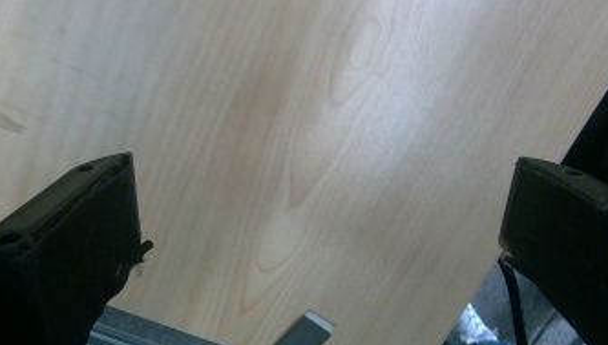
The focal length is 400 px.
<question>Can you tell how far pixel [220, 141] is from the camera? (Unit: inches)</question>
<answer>Approx. 7.8 inches</answer>
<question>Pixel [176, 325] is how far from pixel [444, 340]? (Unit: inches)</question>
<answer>Approx. 6.2 inches</answer>
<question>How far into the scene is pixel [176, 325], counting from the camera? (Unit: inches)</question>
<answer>Approx. 8.9 inches</answer>
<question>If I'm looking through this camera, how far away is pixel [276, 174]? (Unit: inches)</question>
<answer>Approx. 8.0 inches</answer>
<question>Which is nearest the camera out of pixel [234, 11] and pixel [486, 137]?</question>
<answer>Pixel [234, 11]</answer>
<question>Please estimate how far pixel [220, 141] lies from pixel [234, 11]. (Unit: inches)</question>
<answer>Approx. 2.5 inches</answer>
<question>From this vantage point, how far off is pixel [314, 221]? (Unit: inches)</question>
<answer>Approx. 8.4 inches</answer>
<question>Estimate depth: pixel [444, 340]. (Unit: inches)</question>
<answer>Approx. 9.6 inches</answer>
